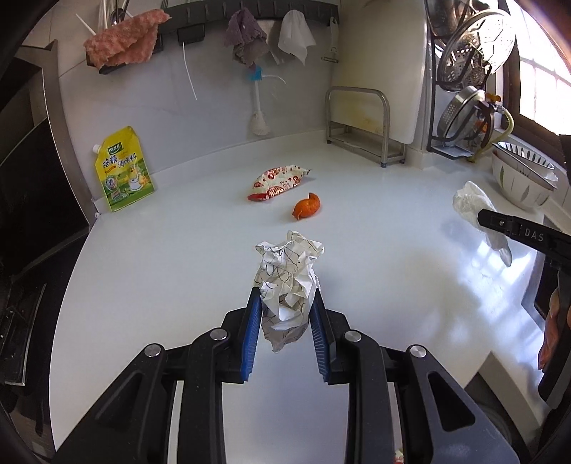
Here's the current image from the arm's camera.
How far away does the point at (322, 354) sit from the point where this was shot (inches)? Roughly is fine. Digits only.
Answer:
3
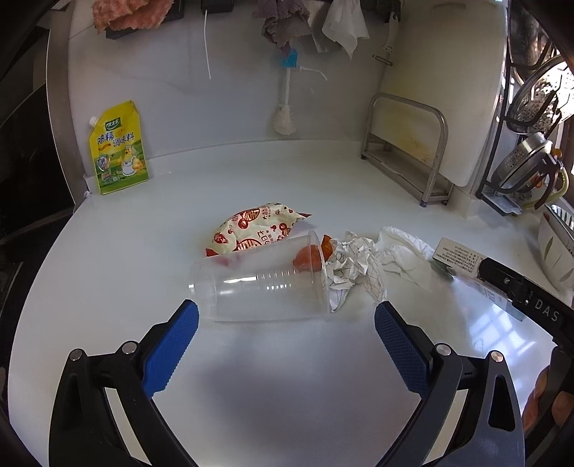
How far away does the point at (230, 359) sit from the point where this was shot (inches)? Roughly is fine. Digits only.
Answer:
6
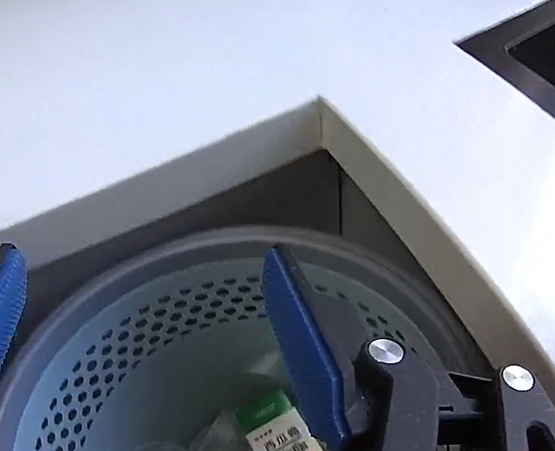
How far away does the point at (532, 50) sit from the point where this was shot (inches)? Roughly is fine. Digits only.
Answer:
10
